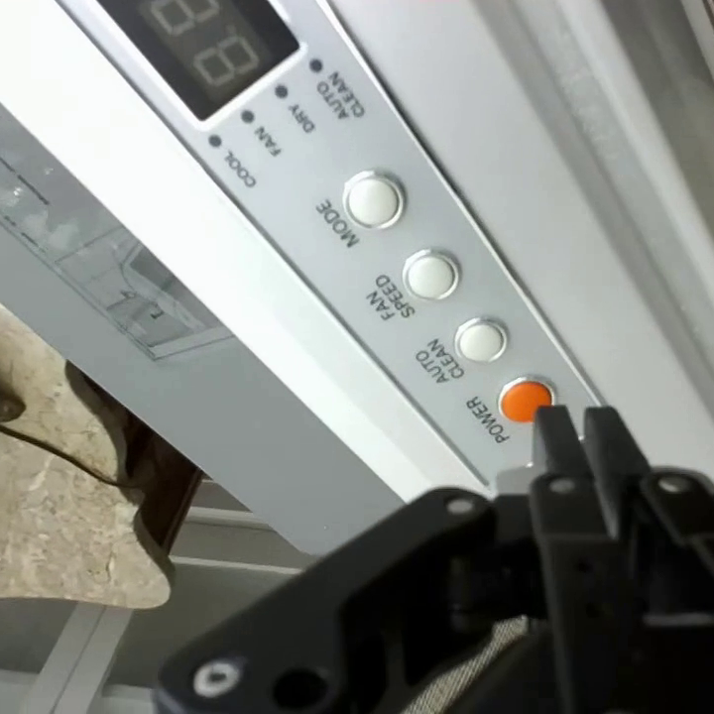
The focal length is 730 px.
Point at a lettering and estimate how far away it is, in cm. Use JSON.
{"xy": [330, 214], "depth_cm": 18.1}
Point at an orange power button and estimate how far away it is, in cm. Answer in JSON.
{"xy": [516, 398], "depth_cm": 21.7}
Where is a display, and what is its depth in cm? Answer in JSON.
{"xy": [211, 43], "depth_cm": 15.6}
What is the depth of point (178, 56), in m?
0.157
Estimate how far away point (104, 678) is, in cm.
123.8
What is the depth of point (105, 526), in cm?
71.8
